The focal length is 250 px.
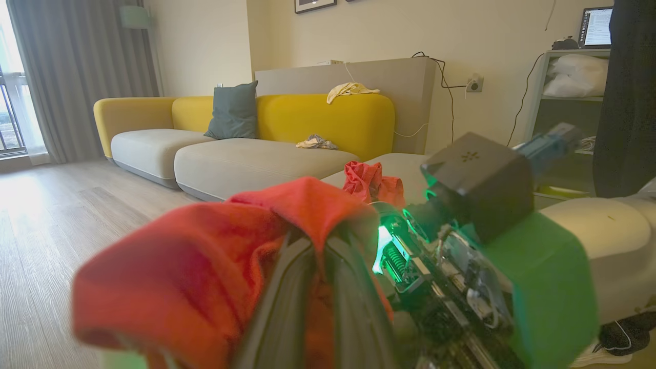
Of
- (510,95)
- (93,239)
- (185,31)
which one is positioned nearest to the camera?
(93,239)

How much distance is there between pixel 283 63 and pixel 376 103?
123.3 centimetres

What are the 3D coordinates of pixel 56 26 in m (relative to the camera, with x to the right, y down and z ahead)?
(-2.632, -1.479, 2.281)

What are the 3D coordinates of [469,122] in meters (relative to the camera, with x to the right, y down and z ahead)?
(0.878, -0.337, 1.521)

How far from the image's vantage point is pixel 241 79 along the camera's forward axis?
7.320 feet

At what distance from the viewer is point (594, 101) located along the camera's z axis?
1.123m

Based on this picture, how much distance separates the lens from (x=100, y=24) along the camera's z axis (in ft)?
8.354

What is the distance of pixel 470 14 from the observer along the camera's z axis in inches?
55.03

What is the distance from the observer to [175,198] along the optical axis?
5.274 feet

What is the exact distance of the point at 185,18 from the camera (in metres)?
2.461

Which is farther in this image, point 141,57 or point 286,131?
point 141,57

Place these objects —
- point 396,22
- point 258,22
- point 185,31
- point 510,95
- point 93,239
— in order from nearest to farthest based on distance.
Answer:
point 93,239 → point 510,95 → point 396,22 → point 258,22 → point 185,31

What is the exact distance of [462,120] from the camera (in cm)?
154.1

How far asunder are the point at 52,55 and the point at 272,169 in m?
2.978

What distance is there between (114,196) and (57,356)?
4.360 ft

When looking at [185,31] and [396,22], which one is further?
[185,31]

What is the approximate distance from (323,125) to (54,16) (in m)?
2.996

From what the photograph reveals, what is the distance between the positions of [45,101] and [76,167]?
759 millimetres

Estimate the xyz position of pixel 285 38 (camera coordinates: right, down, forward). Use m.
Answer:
(-0.347, -1.210, 2.177)

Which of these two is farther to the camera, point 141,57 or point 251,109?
point 141,57

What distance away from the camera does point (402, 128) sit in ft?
4.991

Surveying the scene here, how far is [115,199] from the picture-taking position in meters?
1.625

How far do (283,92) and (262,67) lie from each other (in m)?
0.469
